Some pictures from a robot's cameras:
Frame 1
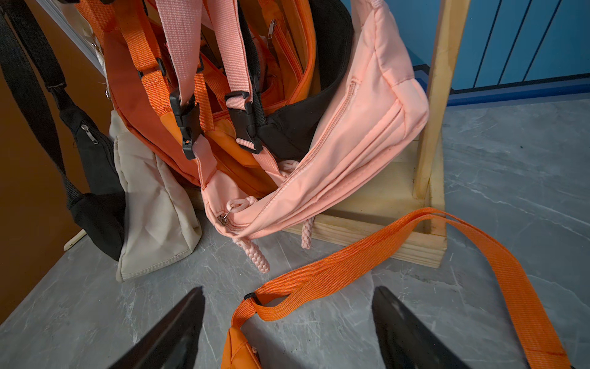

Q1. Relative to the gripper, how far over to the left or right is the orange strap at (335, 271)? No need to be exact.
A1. It's 58 mm right.

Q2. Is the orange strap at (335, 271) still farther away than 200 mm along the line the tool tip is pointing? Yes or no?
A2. No.

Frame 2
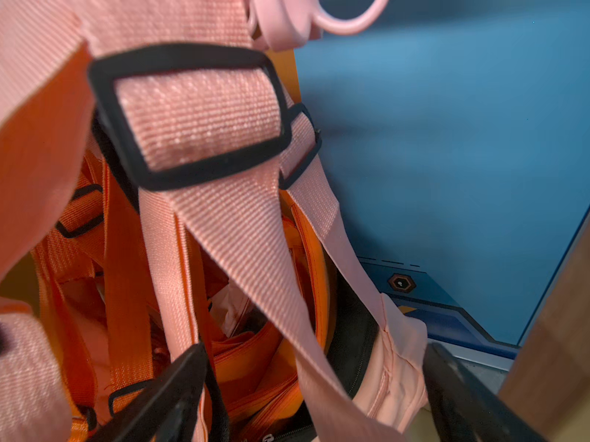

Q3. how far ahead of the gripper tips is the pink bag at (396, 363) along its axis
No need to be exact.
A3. That'd be 85 mm.

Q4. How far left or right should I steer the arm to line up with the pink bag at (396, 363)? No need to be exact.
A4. 74 mm right or so.

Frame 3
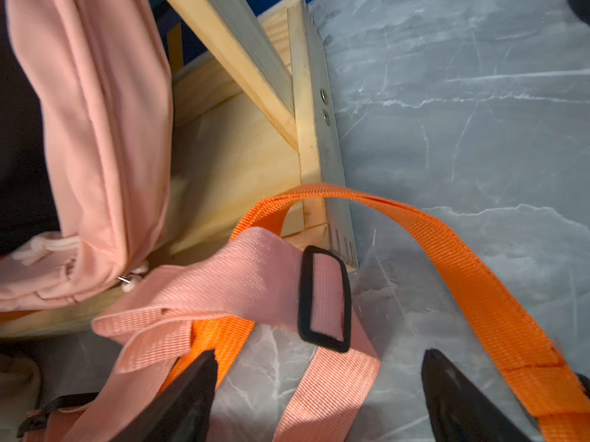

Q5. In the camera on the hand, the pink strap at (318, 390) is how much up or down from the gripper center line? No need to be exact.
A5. Move 72 mm down.

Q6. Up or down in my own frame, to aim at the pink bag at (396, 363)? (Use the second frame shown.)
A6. Shift down, then it points at the pink bag at (396, 363).

